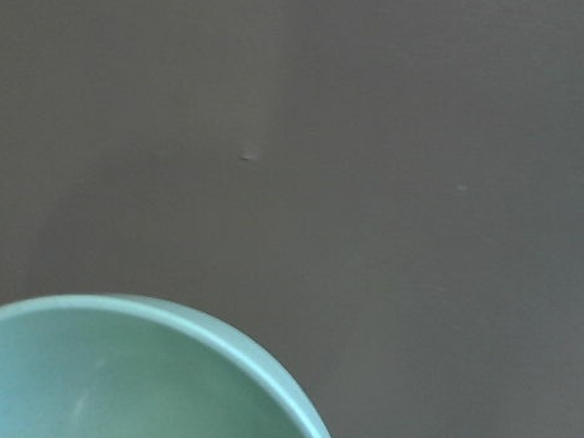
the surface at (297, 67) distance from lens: 22 cm
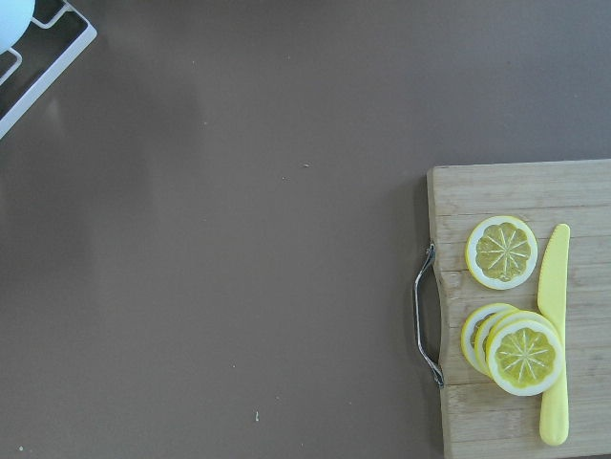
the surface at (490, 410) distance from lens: 35 cm
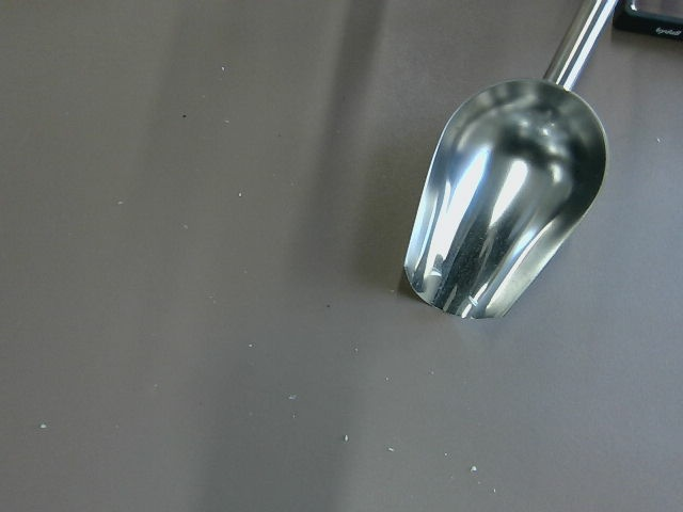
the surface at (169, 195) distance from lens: 34 cm
